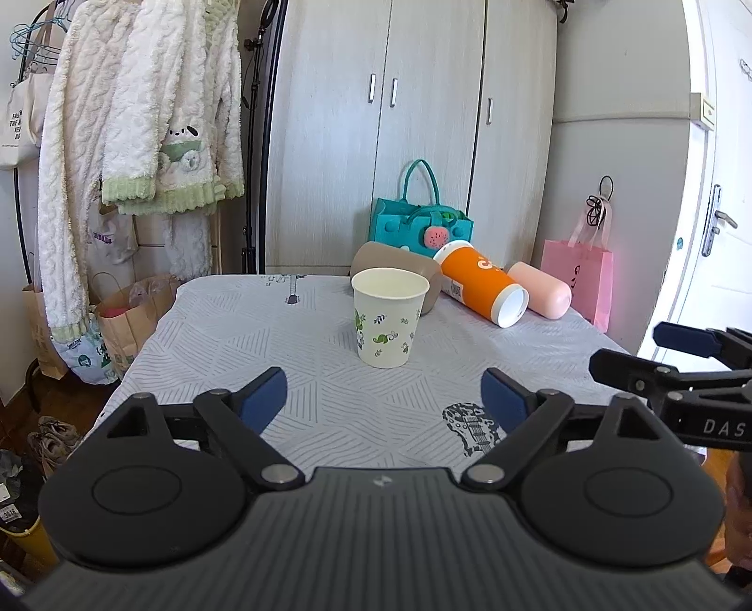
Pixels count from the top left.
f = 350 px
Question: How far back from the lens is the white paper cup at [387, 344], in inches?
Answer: 12

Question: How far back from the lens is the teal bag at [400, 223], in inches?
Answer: 37

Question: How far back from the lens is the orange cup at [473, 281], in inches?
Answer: 18

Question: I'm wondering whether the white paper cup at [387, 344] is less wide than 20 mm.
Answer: no

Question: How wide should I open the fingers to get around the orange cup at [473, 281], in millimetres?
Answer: 65

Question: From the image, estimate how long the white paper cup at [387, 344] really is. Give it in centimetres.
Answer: 10

